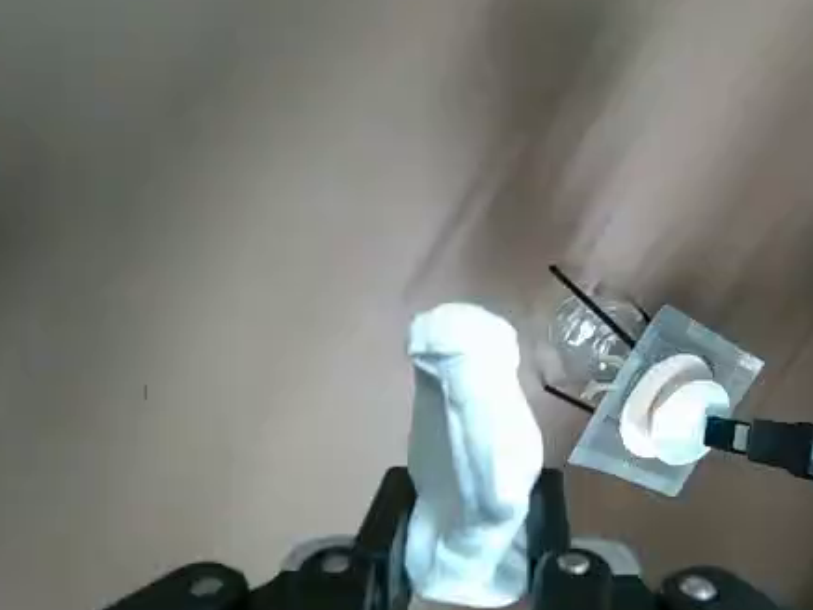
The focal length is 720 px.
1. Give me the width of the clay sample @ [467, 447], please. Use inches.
approx. 1.1 inches
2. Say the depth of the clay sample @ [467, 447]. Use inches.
approx. 5.3 inches
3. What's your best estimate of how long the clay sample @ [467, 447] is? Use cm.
approx. 6.0 centimeters
